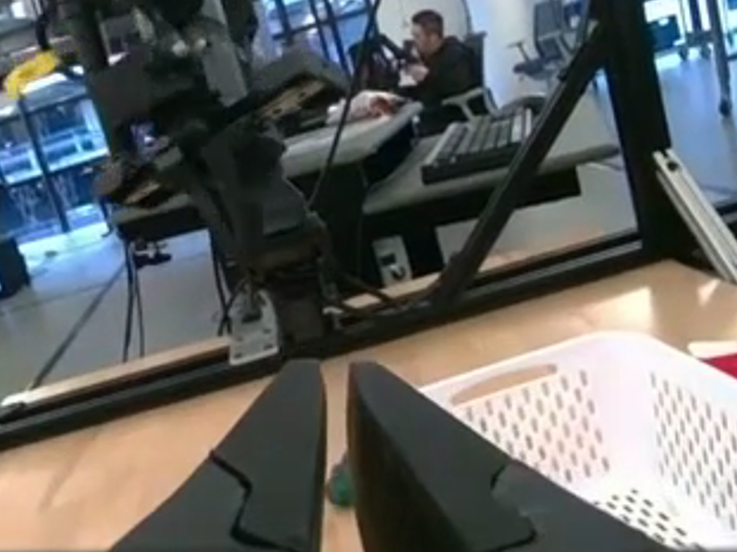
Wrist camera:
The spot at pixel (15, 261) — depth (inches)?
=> 185.7
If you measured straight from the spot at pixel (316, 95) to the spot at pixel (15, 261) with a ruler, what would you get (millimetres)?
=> 4816
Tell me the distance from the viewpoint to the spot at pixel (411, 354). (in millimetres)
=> 712
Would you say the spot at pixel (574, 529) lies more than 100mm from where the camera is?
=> No
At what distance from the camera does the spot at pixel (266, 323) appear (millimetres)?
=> 818
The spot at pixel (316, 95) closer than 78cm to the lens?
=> Yes
